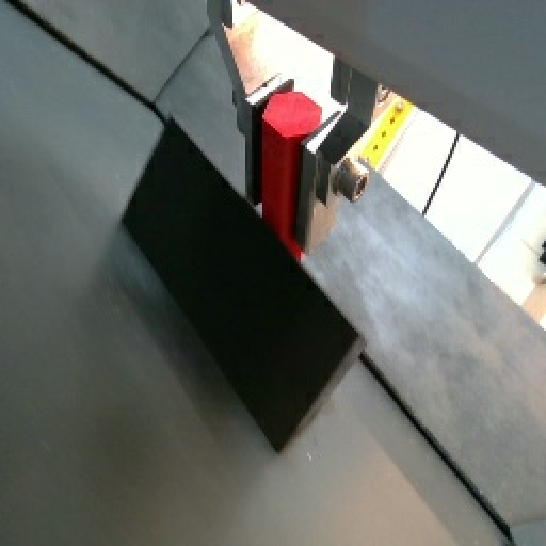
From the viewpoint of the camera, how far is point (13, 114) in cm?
16.7

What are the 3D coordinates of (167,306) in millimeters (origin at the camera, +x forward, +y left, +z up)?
(148, 44, -10)

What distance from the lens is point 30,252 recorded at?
0.109 meters

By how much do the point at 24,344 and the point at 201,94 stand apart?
473mm

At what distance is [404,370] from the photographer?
0.337 meters

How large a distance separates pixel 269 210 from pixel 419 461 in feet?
0.680

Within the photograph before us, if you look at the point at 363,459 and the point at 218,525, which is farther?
the point at 363,459

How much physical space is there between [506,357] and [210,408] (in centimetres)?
37.3

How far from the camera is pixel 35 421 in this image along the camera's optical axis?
74 millimetres

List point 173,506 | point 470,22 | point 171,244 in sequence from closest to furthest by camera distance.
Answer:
1. point 470,22
2. point 173,506
3. point 171,244

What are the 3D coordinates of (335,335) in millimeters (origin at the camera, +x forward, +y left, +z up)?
(125, -26, -17)

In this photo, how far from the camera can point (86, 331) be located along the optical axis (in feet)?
0.338

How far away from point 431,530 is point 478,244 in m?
0.378

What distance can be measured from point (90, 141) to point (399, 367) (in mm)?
310

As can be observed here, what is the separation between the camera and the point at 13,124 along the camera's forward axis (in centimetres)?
15.9

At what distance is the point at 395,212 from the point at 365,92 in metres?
0.374

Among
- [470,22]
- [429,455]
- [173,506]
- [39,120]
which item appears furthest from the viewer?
[429,455]

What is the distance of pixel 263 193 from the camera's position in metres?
0.137

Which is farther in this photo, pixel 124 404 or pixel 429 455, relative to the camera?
pixel 429 455

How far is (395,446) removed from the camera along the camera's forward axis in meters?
0.237

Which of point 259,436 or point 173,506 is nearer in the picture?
point 173,506

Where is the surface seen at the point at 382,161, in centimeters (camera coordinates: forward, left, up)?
(53.0, -18.5, 13.7)

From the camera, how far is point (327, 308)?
12.6 cm
